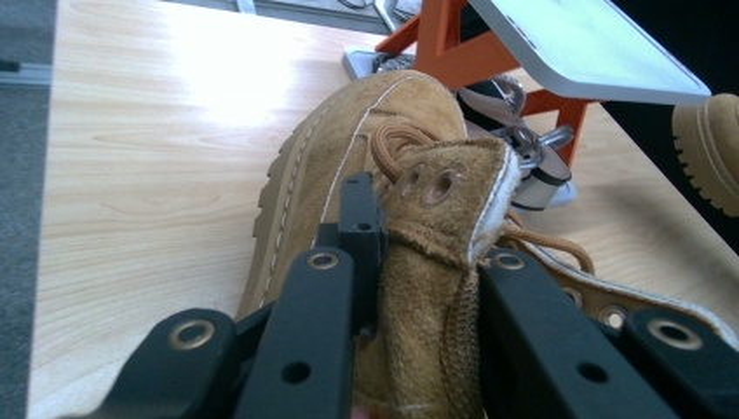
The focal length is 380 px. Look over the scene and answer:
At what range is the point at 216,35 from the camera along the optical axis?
404 mm

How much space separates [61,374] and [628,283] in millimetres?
506

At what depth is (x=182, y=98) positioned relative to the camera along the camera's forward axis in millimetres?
336

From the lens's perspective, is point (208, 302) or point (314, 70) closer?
point (208, 302)

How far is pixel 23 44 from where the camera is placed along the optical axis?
1052mm

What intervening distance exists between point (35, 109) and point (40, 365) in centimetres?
106.1

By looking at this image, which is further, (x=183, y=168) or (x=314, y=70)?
(x=314, y=70)

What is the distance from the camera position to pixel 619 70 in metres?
0.29

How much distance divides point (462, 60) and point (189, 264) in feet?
0.84

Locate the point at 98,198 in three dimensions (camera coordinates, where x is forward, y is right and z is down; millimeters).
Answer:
(258, -185, -7)

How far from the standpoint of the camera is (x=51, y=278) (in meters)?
0.22

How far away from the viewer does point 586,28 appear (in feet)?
1.06

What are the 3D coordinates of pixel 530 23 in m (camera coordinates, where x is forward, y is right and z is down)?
(0.272, 0.119, -0.134)

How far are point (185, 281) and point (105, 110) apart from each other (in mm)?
163

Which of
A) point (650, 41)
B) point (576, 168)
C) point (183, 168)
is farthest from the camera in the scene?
point (576, 168)

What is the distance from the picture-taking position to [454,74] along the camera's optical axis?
0.31m

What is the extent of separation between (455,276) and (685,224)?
655mm

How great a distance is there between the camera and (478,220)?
0.272 ft

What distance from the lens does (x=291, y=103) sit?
0.39m

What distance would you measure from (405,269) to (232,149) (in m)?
0.28

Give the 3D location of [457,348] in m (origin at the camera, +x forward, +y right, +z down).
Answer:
(0.077, 0.018, 0.028)

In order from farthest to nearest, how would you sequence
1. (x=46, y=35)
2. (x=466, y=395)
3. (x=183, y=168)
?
(x=46, y=35), (x=183, y=168), (x=466, y=395)

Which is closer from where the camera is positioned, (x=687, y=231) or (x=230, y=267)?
(x=230, y=267)
